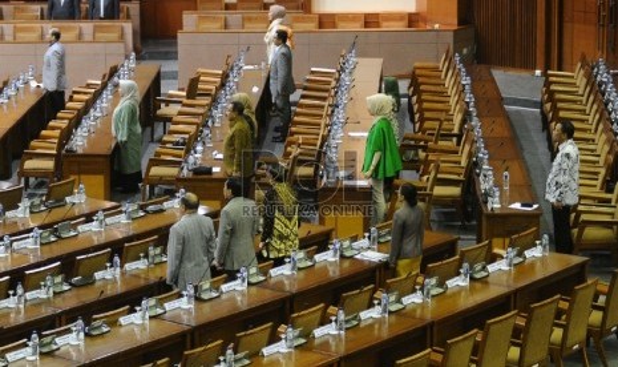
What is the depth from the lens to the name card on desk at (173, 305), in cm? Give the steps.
Edges: (164, 306), (186, 302)
Physical size parallel to the image plane ≈ 17.6 cm
Apparent size = sqrt((186 - 164)^2 + (306 - 302)^2) = 22 px
Focal length ≈ 1630 px
Depth = focal length * physical size / apparent size = 1630 * 17.6 / 22 = 1304.0 cm
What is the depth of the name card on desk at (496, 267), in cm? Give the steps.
Edges: (487, 268), (505, 264)
Physical size parallel to the image plane ≈ 15.7 cm
Apparent size = sqrt((505 - 487)^2 + (268 - 264)^2) = 18 px
Depth = focal length * physical size / apparent size = 1630 * 15.7 / 18 = 1421.7 cm
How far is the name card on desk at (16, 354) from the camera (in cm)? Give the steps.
Edges: (6, 359), (30, 350)
Physical size parallel to the image plane ≈ 17.4 cm
Apparent size = sqrt((30 - 6)^2 + (359 - 350)^2) = 26 px
Depth = focal length * physical size / apparent size = 1630 * 17.4 / 26 = 1090.8 cm
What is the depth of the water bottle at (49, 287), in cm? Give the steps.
Edges: (49, 274), (49, 297)
Physical size parallel to the image plane ≈ 18.2 cm
Apparent size = 297 - 274 = 23 px
Depth = focal length * physical size / apparent size = 1630 * 18.2 / 23 = 1289.8 cm
